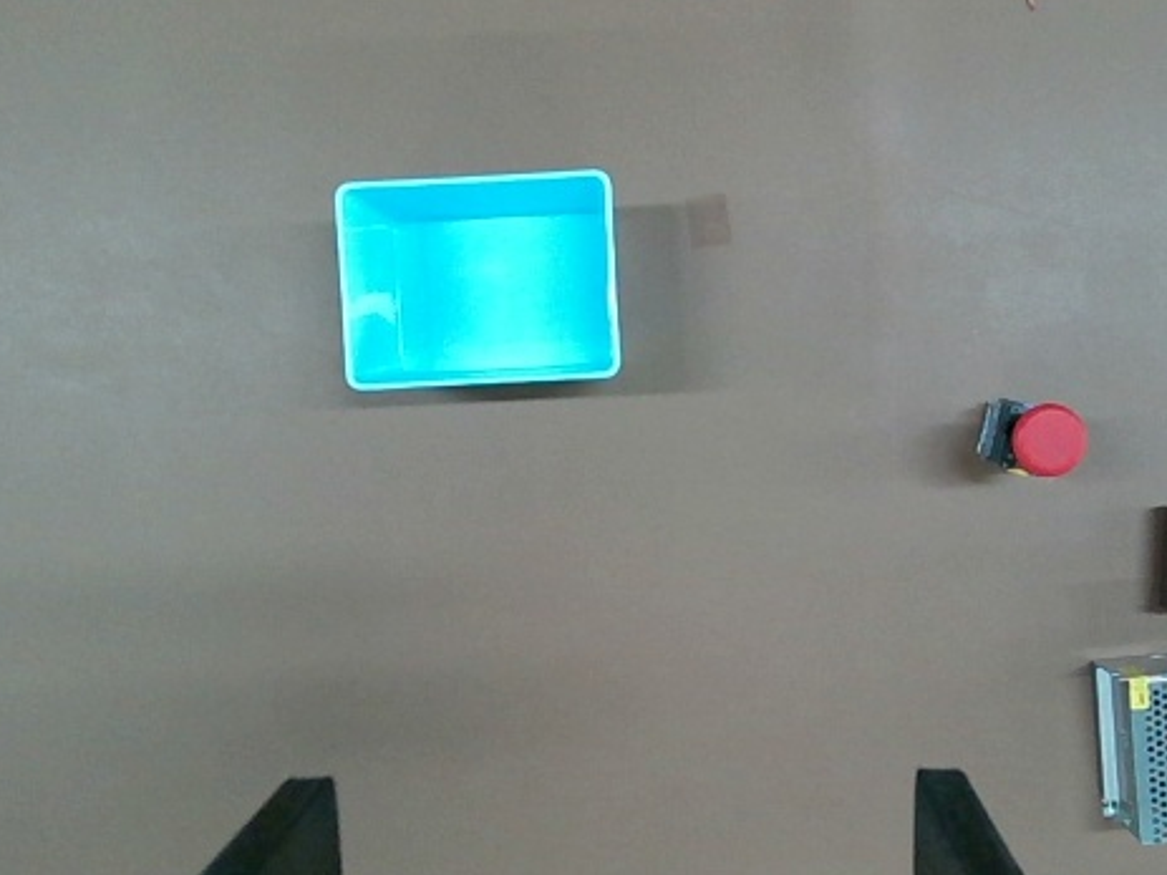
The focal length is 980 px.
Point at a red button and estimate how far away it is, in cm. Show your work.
Location: (1052, 434)
Opposite edges: (1011, 440), (1087, 440)
Span in pixels = 1087 − 1011 = 76 px
Actual span ≈ 4.1 cm
Distance from the camera = focal length × actual span / span in pixels = 980 × 4.1 / 76 = 52.9 cm
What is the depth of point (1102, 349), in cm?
58.1
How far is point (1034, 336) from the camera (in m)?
0.580
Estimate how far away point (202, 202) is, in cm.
57.4
